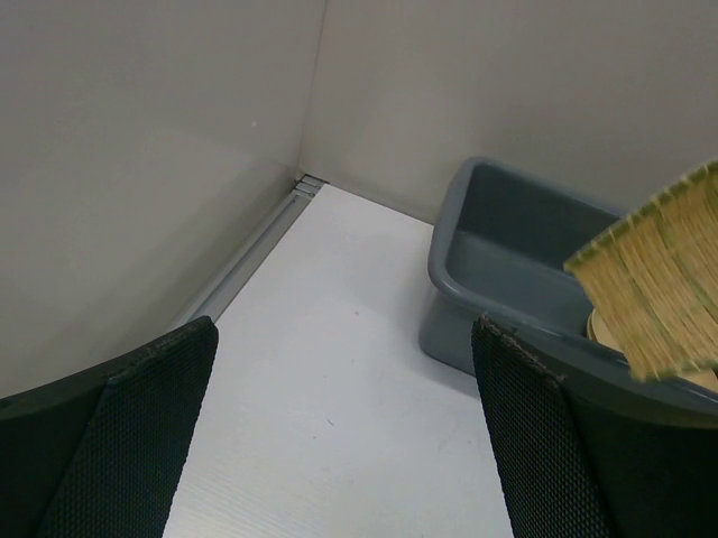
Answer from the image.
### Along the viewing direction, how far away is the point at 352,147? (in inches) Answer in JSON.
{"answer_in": 30.9}

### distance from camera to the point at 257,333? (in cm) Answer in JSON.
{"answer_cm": 53.9}

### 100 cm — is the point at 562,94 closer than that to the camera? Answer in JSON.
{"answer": true}

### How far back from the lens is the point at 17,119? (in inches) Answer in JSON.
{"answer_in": 10.7}

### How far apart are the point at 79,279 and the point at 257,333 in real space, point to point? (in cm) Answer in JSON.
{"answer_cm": 20.9}

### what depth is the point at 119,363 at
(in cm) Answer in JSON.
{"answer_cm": 10.0}

